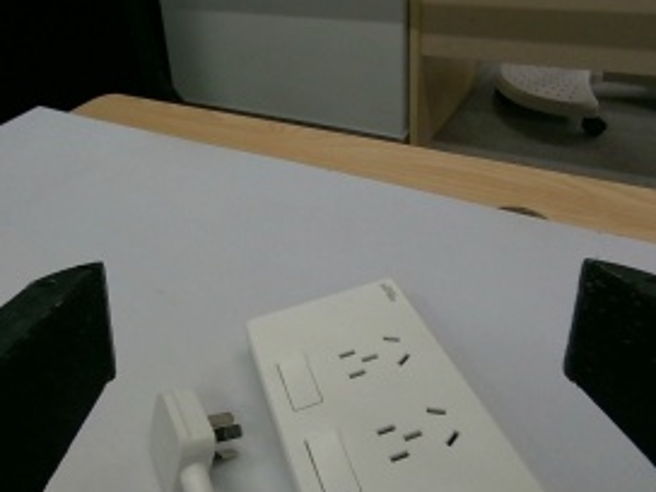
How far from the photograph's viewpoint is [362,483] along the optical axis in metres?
0.201

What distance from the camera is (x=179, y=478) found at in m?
0.211

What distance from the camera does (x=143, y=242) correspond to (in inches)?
14.88

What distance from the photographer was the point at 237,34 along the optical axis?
1624mm

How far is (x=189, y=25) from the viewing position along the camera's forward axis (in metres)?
1.677

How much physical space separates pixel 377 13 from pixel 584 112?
2.413 feet

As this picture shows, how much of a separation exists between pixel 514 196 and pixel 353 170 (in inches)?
5.35

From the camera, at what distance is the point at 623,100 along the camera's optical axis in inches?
72.64

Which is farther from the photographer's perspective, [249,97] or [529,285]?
[249,97]

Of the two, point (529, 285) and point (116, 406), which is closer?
point (116, 406)

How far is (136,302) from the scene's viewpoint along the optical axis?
0.327 meters

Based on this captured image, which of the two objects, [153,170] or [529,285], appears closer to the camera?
[529,285]

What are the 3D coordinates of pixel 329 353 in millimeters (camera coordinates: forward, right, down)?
(252, 0, 51)

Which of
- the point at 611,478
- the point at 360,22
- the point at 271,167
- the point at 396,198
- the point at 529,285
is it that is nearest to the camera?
the point at 611,478

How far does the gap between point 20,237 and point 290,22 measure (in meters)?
1.312

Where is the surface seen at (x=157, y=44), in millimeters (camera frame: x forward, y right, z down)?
(1679, -558, -659)

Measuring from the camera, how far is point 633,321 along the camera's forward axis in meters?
0.086

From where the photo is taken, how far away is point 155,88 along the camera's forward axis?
1.641 meters

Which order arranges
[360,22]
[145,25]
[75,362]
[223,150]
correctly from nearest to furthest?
[75,362], [223,150], [360,22], [145,25]

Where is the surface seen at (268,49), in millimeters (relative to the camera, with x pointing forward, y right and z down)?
(1607, -185, -606)

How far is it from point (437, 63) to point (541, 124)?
430 mm

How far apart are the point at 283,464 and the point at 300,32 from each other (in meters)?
1.488

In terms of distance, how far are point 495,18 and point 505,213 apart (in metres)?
1.138
